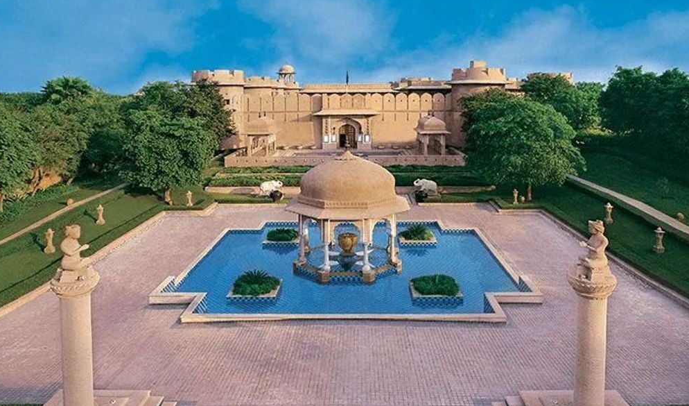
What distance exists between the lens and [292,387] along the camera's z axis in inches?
387

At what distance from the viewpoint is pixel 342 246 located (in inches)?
706

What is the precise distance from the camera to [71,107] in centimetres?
3461

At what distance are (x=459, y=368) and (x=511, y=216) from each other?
1486 centimetres

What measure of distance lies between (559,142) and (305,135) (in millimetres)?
23117

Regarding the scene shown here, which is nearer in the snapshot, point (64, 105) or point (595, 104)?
point (64, 105)

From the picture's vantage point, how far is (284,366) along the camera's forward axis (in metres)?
10.6

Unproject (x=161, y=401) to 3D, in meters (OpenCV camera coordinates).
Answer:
(-3.02, 3.28, 9.29)

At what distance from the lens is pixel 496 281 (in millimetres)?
15747

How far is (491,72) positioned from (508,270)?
28.4 meters

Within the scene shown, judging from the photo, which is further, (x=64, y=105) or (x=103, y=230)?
(x=64, y=105)

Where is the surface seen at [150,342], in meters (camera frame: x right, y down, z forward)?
(-4.09, 2.94, 11.84)

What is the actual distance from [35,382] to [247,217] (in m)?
14.8

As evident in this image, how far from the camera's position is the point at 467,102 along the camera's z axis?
36860mm

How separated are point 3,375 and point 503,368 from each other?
365 inches

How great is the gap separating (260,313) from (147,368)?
3434 millimetres

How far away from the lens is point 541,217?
23596 millimetres

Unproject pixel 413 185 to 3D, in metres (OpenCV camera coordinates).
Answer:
(3.70, -0.93, 30.00)

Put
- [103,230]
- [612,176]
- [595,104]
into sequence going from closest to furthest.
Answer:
1. [103,230]
2. [612,176]
3. [595,104]

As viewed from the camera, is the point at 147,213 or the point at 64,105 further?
the point at 64,105

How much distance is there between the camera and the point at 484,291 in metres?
15.0

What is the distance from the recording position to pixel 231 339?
11993mm

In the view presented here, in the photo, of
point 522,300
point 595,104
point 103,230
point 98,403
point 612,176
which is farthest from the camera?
point 595,104
